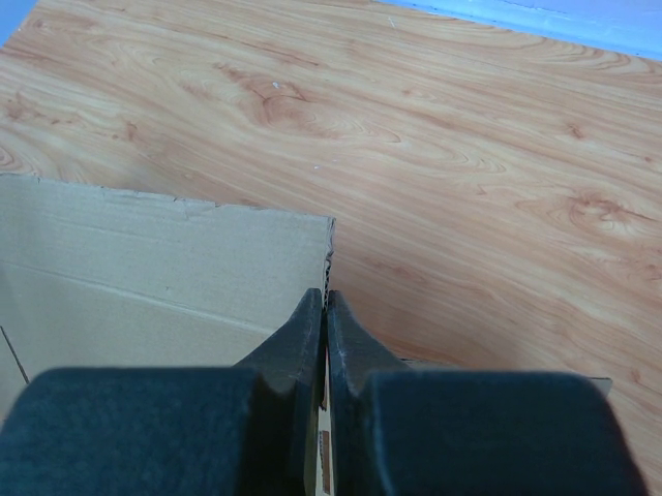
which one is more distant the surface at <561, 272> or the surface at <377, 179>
surface at <377, 179>
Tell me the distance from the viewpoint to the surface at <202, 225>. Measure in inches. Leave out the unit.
7.6
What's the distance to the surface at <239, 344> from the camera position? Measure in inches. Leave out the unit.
8.0
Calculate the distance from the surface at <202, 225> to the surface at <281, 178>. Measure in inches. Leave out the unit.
7.8
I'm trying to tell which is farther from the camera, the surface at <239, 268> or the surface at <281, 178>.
surface at <281, 178>
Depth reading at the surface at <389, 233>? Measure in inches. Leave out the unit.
13.5
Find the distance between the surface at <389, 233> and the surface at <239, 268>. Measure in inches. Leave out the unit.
7.0
